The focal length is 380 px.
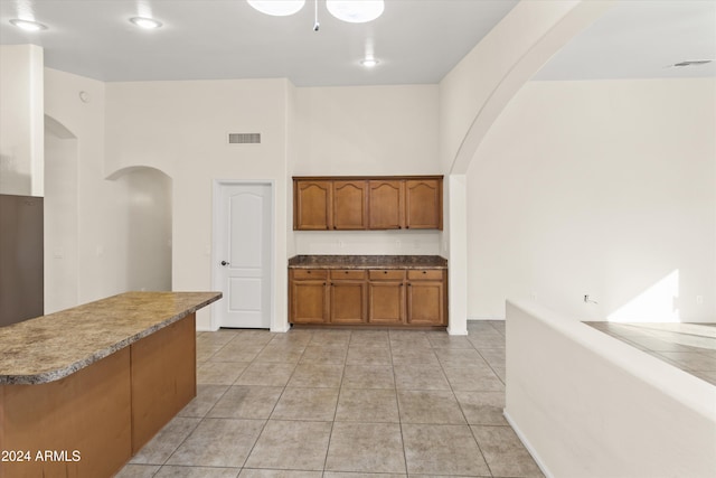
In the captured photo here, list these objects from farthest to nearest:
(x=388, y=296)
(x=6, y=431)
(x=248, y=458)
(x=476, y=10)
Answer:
(x=388, y=296), (x=476, y=10), (x=248, y=458), (x=6, y=431)

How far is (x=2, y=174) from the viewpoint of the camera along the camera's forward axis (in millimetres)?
4105

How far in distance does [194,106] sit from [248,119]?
0.83m

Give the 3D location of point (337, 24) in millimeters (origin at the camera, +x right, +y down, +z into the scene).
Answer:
(-215, -2233, 3992)

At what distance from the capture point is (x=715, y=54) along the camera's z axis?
4.82m

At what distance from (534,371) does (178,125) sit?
5.49 metres

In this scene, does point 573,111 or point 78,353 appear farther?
point 573,111

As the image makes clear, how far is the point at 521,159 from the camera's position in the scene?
19.3 ft

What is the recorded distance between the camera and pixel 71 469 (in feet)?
6.56

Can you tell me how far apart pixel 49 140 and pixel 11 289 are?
2.51m

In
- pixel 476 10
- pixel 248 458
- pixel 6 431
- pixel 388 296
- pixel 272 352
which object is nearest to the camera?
pixel 6 431

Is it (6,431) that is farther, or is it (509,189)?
(509,189)

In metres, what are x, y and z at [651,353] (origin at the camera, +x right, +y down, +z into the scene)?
(3.34, 1.30, 4.37)

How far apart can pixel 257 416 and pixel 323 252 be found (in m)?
3.36

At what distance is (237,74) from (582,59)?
4.62 m

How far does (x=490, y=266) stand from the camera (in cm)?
596

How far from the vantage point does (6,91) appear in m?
4.13

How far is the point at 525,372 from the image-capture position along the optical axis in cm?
264

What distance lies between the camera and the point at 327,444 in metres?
2.70

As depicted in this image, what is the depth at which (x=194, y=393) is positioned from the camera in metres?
3.40

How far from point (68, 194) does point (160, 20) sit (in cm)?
296

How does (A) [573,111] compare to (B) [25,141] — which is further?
(A) [573,111]

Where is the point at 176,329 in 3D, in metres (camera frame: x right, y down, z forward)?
(-1.47, 0.73, 3.12)
